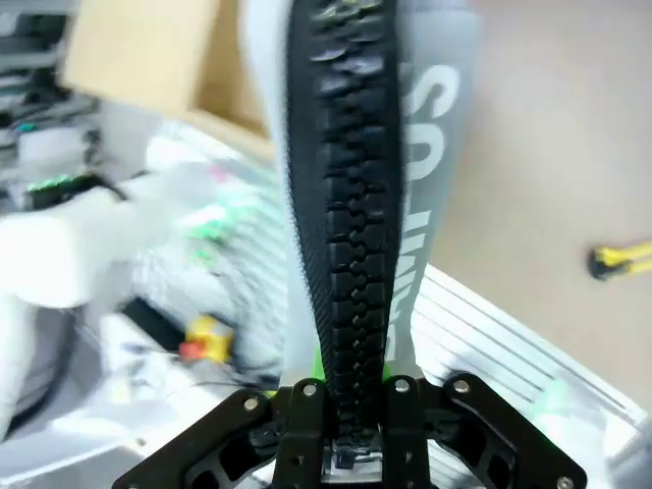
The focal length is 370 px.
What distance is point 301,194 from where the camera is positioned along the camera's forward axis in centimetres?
8.0

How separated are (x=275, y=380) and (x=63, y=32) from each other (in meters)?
2.63

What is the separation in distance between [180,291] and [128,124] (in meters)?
1.77

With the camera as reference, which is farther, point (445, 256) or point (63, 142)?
point (63, 142)

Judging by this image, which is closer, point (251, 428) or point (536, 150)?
point (251, 428)

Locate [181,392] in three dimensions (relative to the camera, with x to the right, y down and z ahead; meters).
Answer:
(-0.323, 0.312, 0.750)

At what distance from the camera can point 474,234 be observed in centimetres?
35.7

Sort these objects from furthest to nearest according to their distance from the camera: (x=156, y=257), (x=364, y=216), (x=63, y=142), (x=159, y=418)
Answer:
(x=63, y=142) → (x=156, y=257) → (x=159, y=418) → (x=364, y=216)

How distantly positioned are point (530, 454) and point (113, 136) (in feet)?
8.61

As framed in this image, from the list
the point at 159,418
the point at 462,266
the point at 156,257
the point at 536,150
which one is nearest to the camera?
the point at 536,150

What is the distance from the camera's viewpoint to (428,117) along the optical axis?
3.48 inches

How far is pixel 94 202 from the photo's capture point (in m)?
0.44

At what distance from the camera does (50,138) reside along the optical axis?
176.2 centimetres

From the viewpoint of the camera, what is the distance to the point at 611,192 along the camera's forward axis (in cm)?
28.1

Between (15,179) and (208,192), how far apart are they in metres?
1.96

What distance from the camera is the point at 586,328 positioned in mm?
332

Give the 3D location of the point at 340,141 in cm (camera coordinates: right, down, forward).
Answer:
(0.3, -2.3, 7.4)

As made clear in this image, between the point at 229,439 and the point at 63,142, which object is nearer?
the point at 229,439

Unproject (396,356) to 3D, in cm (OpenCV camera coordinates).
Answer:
(2.4, 3.5, 12.0)

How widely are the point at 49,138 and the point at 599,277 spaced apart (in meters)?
2.56

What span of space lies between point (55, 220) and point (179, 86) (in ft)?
0.73

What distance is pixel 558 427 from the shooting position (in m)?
0.47

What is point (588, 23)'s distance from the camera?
234 millimetres
